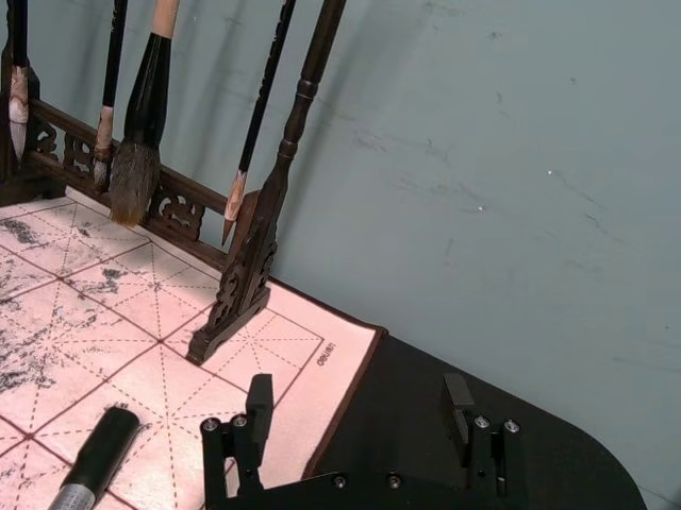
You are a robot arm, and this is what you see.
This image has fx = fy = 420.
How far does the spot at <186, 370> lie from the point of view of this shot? 29 cm
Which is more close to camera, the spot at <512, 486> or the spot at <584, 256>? The spot at <512, 486>
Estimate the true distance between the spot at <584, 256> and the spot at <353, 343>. 21 cm
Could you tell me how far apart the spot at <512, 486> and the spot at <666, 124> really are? 32 cm
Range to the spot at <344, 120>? 38 cm
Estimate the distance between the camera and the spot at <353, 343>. 38 cm
